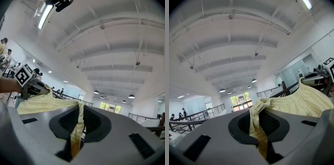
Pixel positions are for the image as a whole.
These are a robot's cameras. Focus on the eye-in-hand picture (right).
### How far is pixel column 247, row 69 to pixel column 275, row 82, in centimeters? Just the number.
313.5

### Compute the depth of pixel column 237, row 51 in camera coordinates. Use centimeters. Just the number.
272.9

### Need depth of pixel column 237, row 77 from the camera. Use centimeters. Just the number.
564.5

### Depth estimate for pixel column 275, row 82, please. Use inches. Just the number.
176.7

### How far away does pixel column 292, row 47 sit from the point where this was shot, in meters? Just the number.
1.773

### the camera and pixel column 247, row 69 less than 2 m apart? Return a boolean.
False

